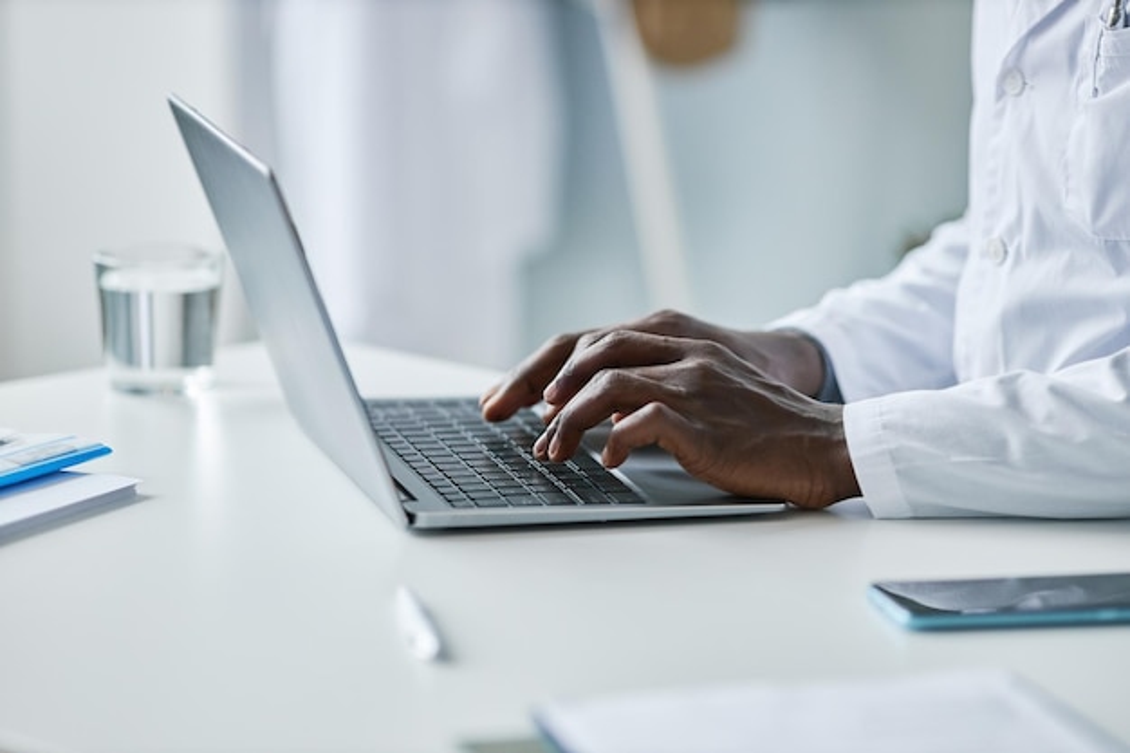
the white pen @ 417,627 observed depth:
1.23 m
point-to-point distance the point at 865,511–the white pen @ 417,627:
0.34 m
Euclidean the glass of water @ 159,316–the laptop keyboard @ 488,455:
0.34 m
